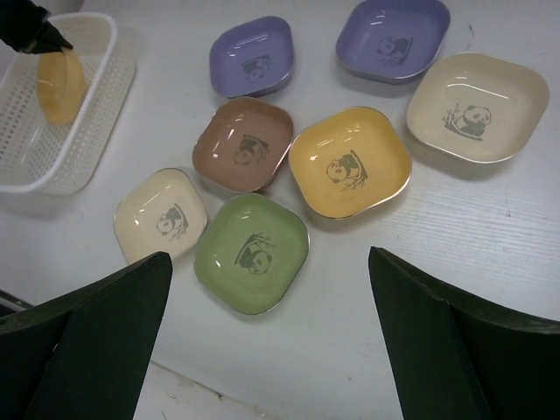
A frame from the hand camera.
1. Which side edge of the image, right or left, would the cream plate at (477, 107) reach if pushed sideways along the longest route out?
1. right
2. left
2
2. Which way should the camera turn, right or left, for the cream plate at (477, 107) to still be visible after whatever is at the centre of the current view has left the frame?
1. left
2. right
2
